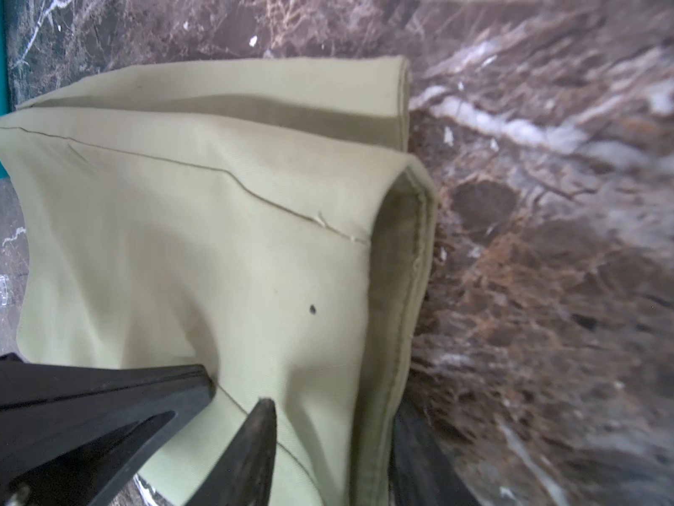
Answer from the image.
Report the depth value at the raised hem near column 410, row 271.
8.9cm
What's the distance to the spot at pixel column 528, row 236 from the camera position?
7.6cm
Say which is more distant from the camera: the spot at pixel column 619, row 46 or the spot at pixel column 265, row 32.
the spot at pixel column 265, row 32
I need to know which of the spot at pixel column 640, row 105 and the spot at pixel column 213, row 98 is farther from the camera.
the spot at pixel column 213, row 98
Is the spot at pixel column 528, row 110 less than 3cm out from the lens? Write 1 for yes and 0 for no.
0
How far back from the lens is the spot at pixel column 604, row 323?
6.9cm
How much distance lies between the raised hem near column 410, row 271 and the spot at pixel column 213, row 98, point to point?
11.4cm
